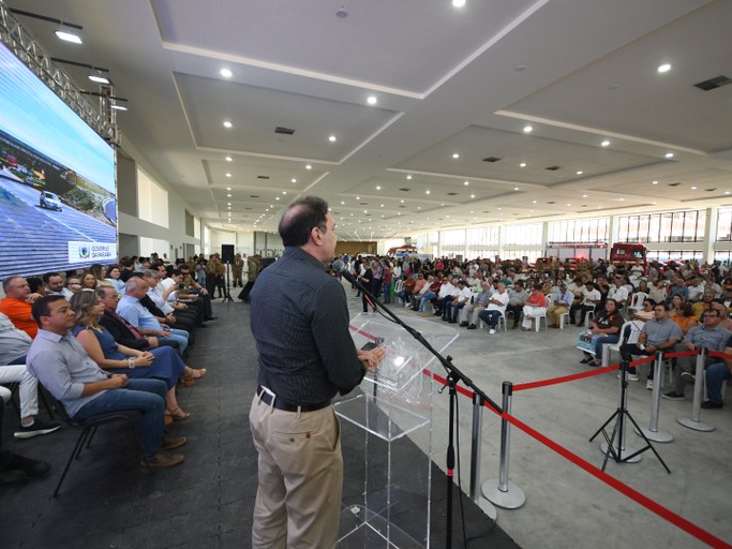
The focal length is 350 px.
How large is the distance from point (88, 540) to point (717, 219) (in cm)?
2637

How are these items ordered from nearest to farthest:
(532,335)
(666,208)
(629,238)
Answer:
(532,335) < (666,208) < (629,238)

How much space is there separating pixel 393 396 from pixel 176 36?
489 cm

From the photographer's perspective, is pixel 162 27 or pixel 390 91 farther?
pixel 390 91

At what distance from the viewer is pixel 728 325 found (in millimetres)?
4157

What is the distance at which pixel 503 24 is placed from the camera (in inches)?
149

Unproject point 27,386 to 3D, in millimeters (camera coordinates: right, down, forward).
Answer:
(-2700, 895, 2872)

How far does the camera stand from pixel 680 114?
636cm

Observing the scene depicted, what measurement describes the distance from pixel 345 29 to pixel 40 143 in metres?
3.59

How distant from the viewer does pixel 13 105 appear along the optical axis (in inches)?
133

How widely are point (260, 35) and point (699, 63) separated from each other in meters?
5.79

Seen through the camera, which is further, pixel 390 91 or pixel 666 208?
pixel 666 208

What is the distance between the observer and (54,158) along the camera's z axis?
13.8 ft

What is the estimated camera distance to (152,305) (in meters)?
4.87

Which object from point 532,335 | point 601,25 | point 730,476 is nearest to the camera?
point 730,476

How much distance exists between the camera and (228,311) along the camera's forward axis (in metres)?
9.24

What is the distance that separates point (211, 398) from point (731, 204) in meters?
23.6

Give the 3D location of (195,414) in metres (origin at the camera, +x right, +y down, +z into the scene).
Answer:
(-1.60, 1.32, 3.34)

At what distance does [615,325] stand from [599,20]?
387 centimetres

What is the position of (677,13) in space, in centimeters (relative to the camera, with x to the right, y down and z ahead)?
(312, -261, 342)

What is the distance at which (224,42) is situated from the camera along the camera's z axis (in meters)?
4.39

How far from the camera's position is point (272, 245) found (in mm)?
41913

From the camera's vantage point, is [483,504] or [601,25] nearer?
[483,504]
